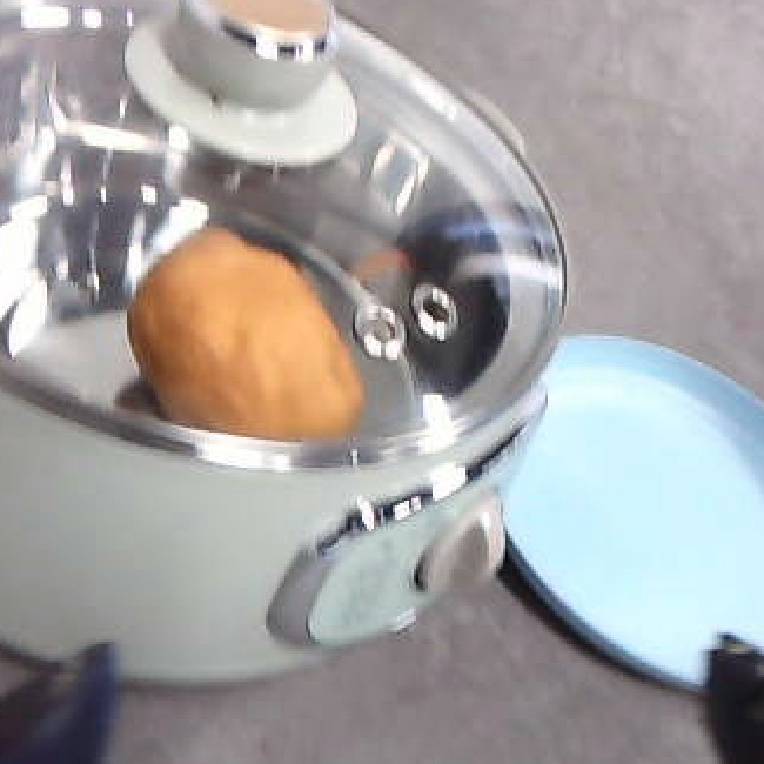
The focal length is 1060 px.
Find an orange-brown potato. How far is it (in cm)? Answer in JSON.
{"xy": [238, 349], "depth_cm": 35.6}
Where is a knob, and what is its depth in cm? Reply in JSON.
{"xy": [248, 38], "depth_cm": 29.2}
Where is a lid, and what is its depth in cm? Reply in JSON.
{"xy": [34, 114], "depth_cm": 38.0}
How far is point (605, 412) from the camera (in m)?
0.538
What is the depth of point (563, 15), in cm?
83.7
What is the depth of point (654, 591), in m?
0.472
